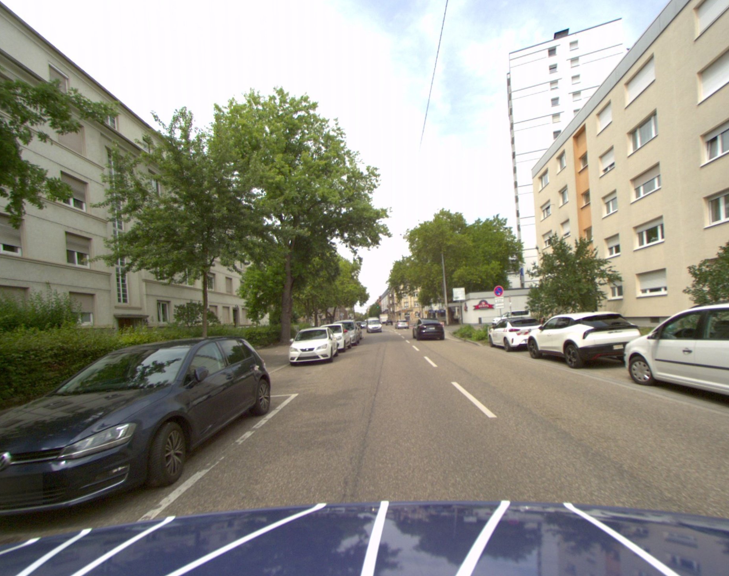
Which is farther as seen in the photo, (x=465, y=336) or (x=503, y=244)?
(x=503, y=244)

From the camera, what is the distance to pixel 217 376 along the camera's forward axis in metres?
5.04

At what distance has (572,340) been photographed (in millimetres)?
9622

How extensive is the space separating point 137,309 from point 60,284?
5448mm

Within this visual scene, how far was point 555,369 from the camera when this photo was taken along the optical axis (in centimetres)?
936

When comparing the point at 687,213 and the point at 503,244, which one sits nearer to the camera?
the point at 687,213

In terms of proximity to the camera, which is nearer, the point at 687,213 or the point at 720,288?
the point at 720,288

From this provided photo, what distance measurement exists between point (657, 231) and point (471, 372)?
1893 centimetres

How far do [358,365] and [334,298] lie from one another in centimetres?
6142

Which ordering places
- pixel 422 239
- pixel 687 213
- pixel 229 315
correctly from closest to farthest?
1. pixel 687 213
2. pixel 229 315
3. pixel 422 239

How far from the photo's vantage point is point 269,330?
2458 centimetres

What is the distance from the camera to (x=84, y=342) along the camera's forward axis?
1044 cm

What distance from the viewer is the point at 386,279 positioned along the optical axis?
6467 cm

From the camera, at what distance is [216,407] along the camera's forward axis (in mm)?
4615

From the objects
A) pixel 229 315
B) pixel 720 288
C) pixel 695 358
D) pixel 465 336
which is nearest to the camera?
pixel 695 358

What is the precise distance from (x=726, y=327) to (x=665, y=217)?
1657cm

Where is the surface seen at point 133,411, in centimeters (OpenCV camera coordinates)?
(-231, 125, 363)

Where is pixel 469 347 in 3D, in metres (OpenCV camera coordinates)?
(5.07, 2.86, 16.56)

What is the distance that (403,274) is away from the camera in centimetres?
5986

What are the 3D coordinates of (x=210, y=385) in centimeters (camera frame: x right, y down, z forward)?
(-199, 128, 469)

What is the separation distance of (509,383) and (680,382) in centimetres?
300

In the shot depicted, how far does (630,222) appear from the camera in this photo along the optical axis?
20.7 meters

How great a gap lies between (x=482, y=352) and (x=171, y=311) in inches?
923
